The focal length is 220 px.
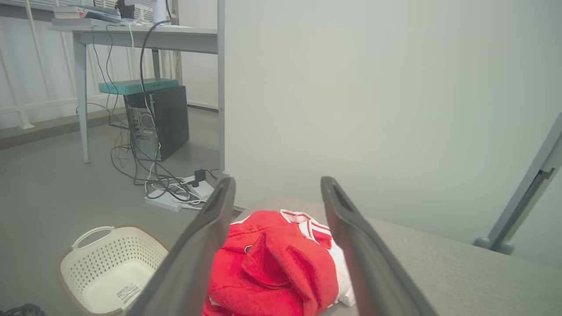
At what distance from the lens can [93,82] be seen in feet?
6.167

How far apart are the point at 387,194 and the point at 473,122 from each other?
0.311 m

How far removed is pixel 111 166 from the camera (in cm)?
132.0

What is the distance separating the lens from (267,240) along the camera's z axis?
26.0cm

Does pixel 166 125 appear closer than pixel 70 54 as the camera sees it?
Yes

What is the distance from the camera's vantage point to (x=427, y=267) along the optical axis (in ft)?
1.173

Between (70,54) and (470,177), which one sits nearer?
(470,177)

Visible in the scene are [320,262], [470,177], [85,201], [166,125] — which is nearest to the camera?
[320,262]

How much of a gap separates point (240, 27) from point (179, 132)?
1.171 metres

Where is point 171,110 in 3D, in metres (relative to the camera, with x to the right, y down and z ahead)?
(-0.731, -0.294, 1.440)

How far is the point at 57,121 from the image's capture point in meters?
1.678

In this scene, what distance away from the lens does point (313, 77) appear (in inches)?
25.89

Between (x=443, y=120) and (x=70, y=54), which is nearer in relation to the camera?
(x=443, y=120)

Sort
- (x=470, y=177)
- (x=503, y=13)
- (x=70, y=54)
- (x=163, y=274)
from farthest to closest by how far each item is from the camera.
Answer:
(x=70, y=54) → (x=470, y=177) → (x=503, y=13) → (x=163, y=274)

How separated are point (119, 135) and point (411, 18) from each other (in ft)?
6.752

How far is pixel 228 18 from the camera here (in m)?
0.663

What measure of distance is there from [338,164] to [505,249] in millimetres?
581

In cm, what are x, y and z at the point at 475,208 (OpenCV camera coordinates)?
(58.7, 16.2, 63.4)

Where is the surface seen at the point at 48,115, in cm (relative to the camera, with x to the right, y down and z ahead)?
(-184.7, -31.1, 162.7)

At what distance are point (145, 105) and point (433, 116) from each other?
53.50 inches

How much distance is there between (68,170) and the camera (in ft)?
4.068

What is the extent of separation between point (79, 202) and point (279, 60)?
1.141m

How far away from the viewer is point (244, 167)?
857 millimetres
